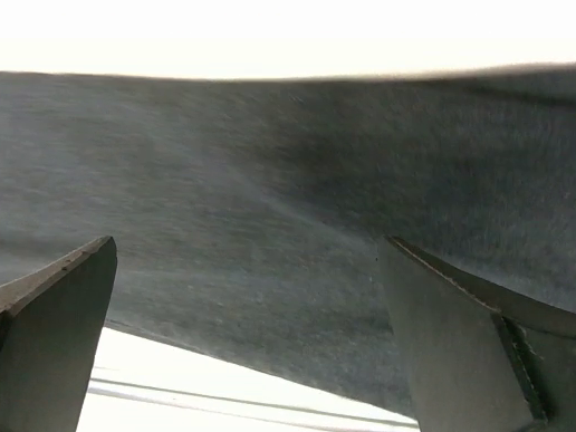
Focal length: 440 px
Along the tool's pointing axis, how far past the tip is the dark fabric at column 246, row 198?
Answer:
5.8 centimetres
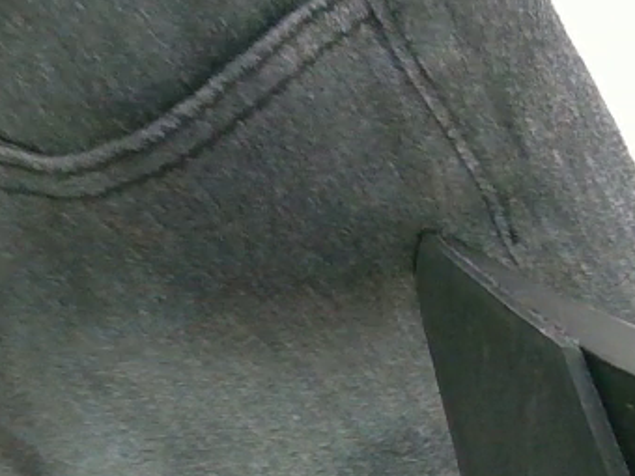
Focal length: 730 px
Along the tool's pointing axis, how far past the tip is the dark fabric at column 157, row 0?
Answer:
2.5 centimetres
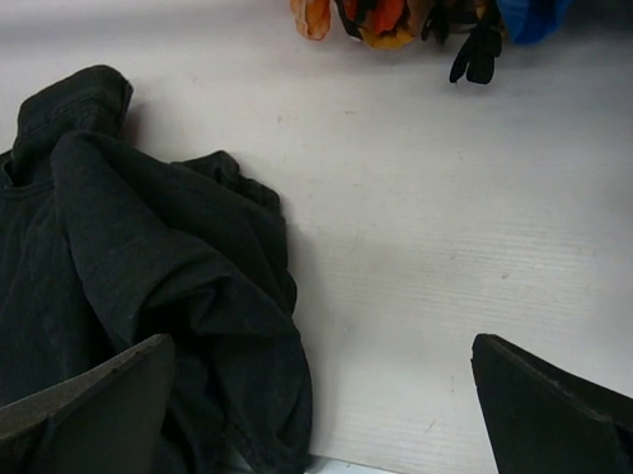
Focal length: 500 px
Along the tool's pointing axis, how far past the tip is the dark cloth at column 75, row 247?
Answer:
11.9 centimetres
